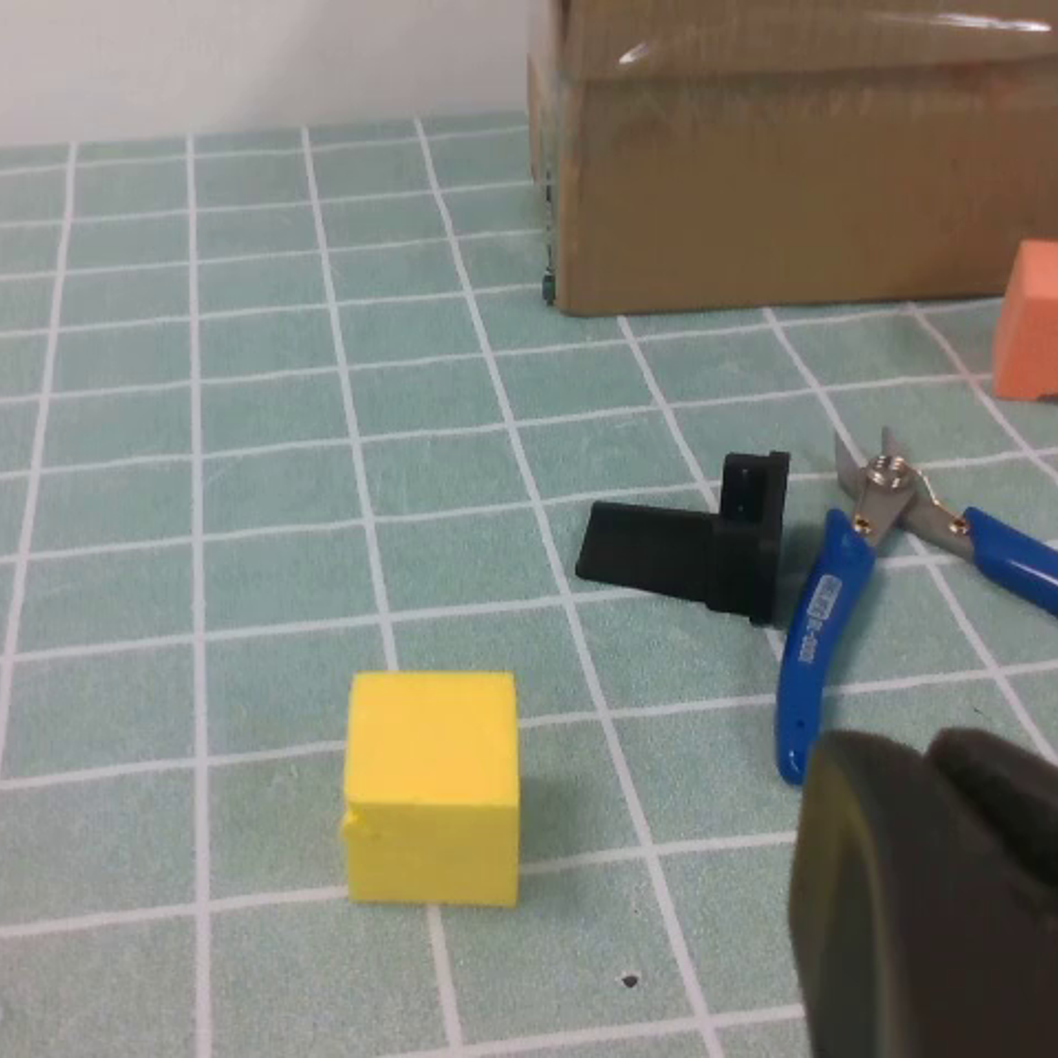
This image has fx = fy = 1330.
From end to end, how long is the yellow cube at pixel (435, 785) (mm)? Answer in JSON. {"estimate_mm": 48}
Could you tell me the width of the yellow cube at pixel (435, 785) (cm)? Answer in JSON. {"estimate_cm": 3.4}
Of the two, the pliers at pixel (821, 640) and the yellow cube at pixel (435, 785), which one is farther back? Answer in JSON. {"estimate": "pliers"}
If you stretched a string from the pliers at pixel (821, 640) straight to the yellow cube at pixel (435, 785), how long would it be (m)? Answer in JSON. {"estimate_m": 0.116}
